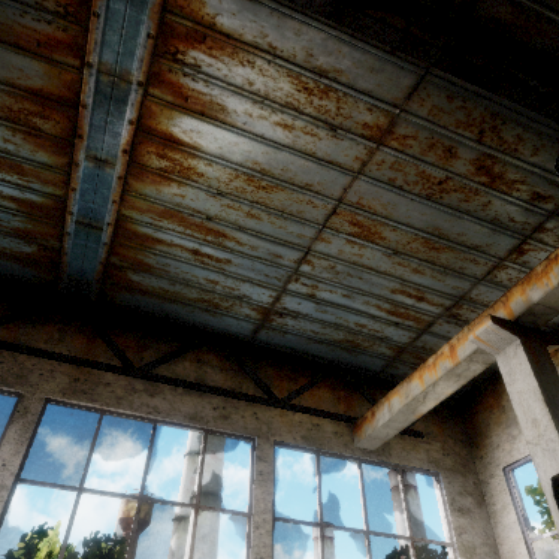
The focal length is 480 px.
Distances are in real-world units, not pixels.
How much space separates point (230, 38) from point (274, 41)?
53 cm

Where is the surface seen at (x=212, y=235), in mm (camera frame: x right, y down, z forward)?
(-1129, -766, 8069)

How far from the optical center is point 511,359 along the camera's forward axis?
21.4ft

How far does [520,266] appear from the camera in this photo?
8388mm

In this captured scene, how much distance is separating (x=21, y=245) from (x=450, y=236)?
290 inches

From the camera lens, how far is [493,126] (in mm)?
6436

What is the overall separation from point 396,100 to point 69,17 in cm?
417

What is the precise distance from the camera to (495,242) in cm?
800

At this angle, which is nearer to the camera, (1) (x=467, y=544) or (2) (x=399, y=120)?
(2) (x=399, y=120)

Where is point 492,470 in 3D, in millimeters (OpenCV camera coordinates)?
(4435, 3942, 10219)

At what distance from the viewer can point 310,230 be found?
7.93 meters

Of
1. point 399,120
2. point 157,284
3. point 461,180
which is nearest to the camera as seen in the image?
point 399,120

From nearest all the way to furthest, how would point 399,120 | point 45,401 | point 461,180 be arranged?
1. point 399,120
2. point 461,180
3. point 45,401

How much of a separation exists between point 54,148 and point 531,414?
737cm

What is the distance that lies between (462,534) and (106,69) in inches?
399

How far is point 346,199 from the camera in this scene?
7.43m

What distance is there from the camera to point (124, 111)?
6428mm

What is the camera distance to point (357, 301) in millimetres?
9212

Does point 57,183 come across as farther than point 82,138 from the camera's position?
Yes

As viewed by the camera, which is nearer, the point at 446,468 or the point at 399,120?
the point at 399,120

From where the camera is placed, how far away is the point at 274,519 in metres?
8.33

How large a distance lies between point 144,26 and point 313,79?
216 centimetres

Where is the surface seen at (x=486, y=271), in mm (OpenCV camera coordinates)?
(3656, -167, 8502)
